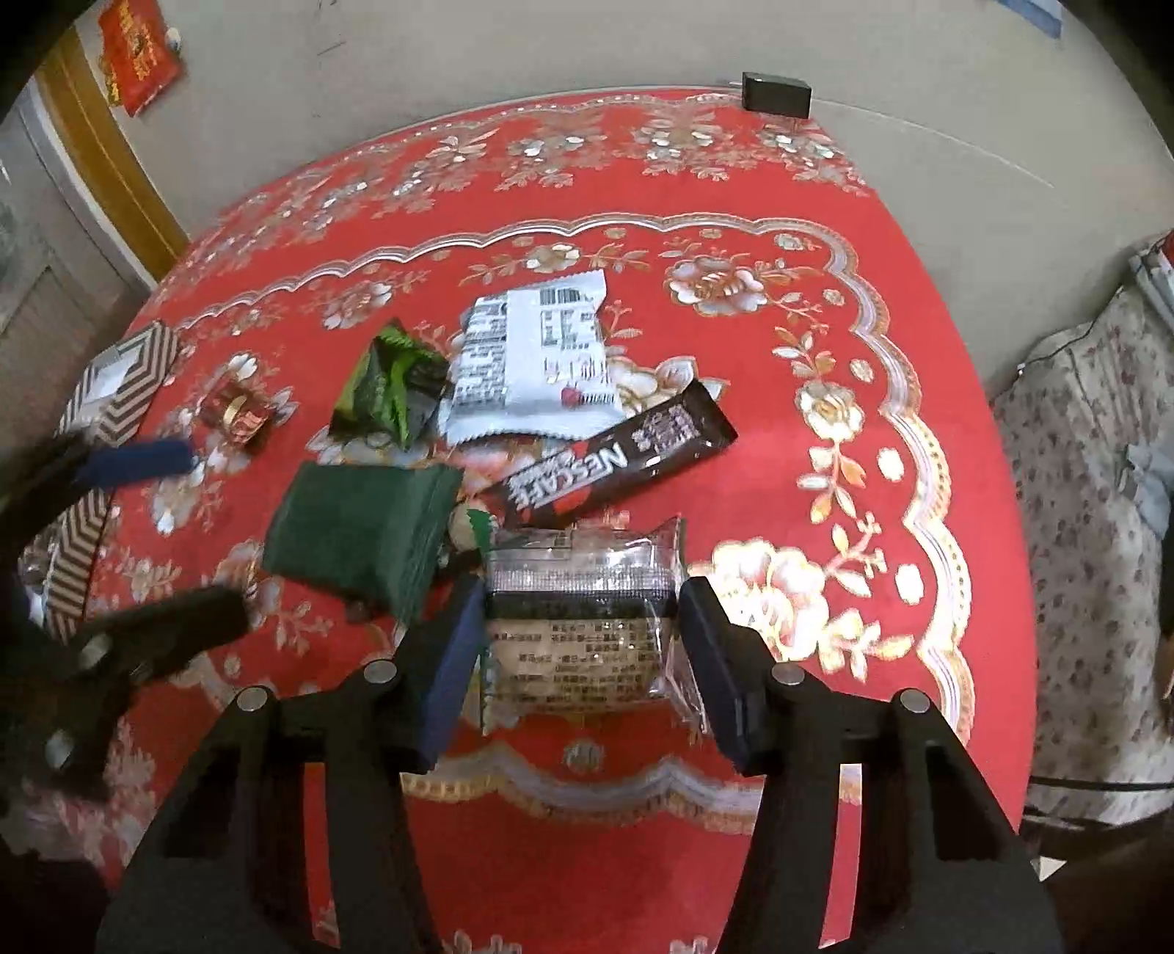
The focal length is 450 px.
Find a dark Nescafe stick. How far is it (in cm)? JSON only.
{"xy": [596, 472], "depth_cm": 14.5}
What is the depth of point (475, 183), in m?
0.275
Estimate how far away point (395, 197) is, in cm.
29.1
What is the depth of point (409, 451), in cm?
17.1
